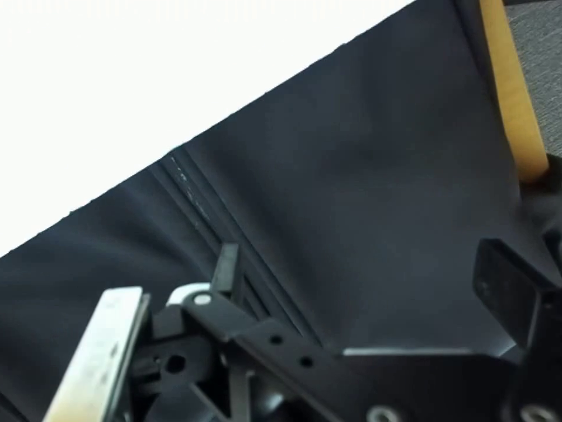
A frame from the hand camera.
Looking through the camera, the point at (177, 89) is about 20.6cm away.
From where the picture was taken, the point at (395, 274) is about 26.5cm away.
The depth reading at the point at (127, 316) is 10.4cm.
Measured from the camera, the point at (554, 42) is 86.7cm away.
